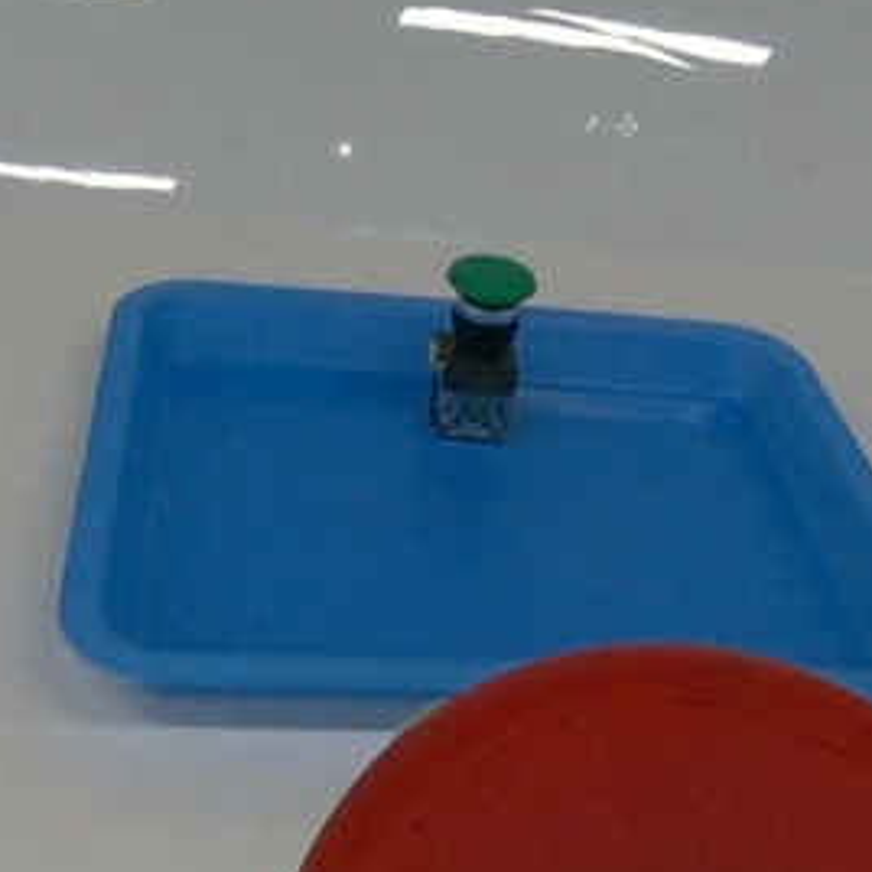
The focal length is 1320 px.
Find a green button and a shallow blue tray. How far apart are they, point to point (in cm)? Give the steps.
Green button: at (489, 278), depth ≈ 54.0 cm
Shallow blue tray: at (278, 528), depth ≈ 51.3 cm
Difference across the image ≈ 13.3 cm
Depth difference = 54.0 - 51.3 = 2.7 cm
Distance = √(difference across the image² + depth difference²) = √(13.3² + 2.7²) = 13.6 cm
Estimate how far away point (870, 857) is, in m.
0.066
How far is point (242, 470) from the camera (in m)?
0.537
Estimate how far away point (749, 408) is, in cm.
63.9
